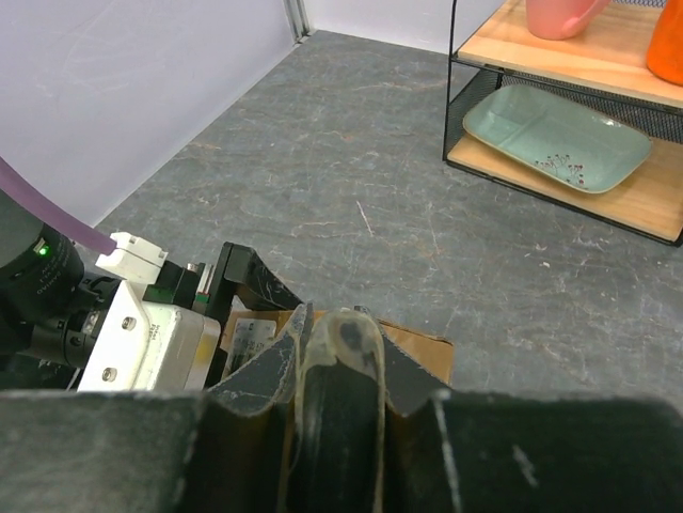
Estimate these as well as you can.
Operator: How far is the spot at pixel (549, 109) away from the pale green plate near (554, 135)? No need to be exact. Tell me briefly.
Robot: ~2 in
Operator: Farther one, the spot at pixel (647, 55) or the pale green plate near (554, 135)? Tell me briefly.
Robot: The pale green plate near (554, 135) is more distant.
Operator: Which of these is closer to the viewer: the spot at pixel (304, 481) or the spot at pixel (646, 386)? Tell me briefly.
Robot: Should be the spot at pixel (304, 481).
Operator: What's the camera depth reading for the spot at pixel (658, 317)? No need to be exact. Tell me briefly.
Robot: Close to 17 in.
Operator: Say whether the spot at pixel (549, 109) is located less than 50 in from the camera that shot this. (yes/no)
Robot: Yes.
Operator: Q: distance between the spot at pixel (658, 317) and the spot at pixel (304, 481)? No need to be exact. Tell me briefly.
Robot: Close to 19 in.
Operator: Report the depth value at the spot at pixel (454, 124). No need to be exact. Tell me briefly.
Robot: Looks like 22 in.
